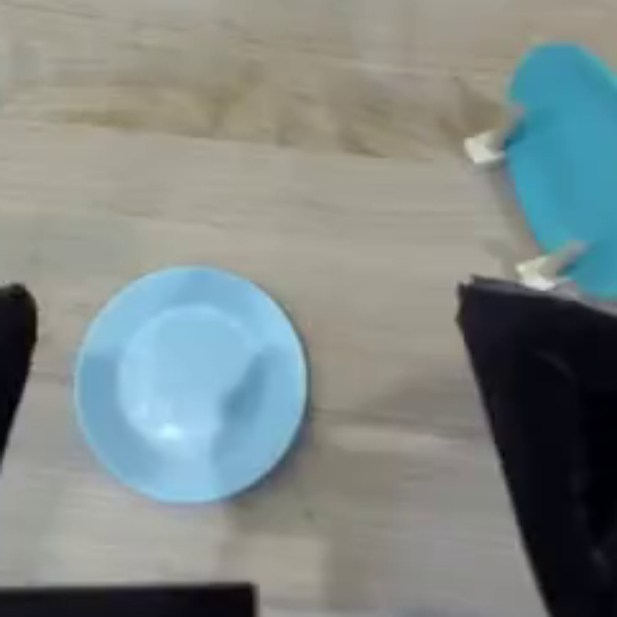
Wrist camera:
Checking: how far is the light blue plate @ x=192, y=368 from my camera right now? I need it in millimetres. About 459 mm from the camera.
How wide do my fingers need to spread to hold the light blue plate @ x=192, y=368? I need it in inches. 4.5 in, roughly.
